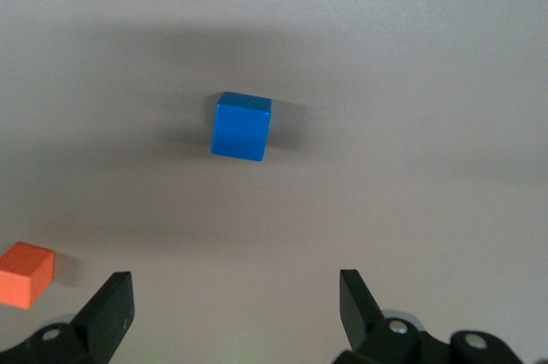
| required lateral move for the orange-red cube seen at (21, 273) | left |
| remaining stroke from the gripper tips to the orange-red cube seen at (21, 273) | 0.23 m |
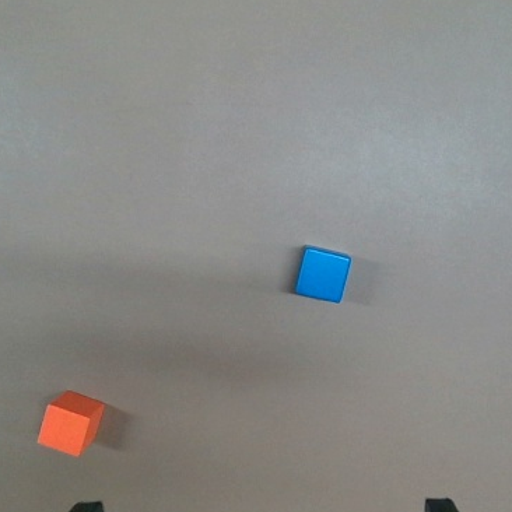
| required lateral move for the blue block seen at (325, 273) | right |
| remaining stroke from the gripper tips to the blue block seen at (325, 273) | 0.42 m |
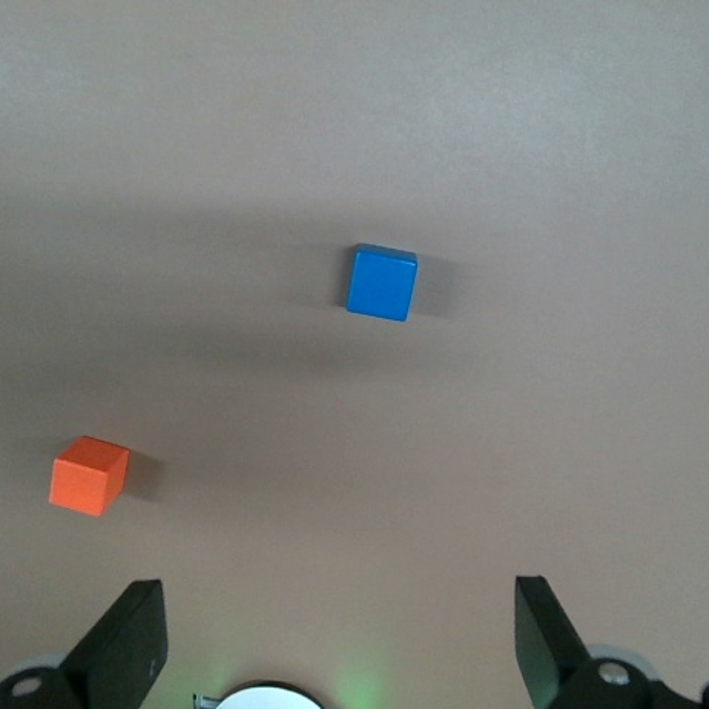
| required lateral move for the blue block seen at (382, 283) | right |
| remaining stroke from the gripper tips to the blue block seen at (382, 283) | 0.32 m |
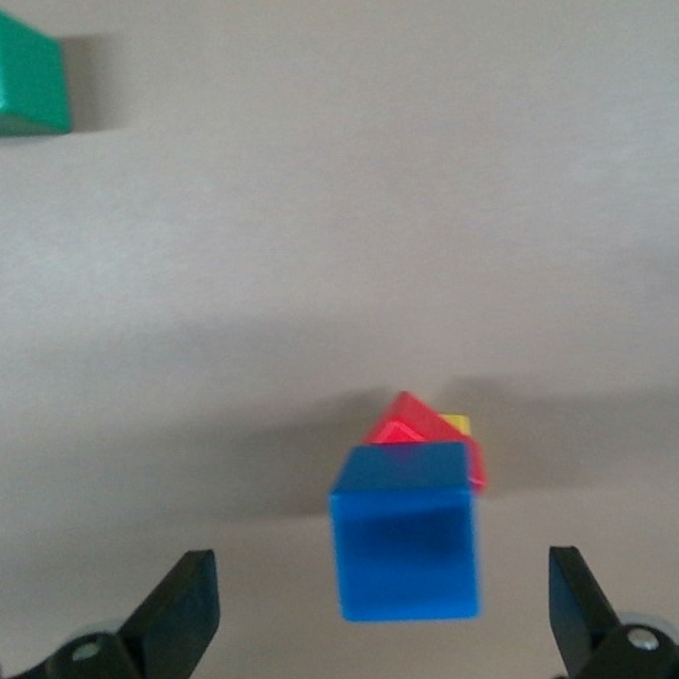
| required lateral move for the red block seen at (420, 429) | right |
| remaining stroke from the gripper tips to the red block seen at (420, 429) | 0.08 m |
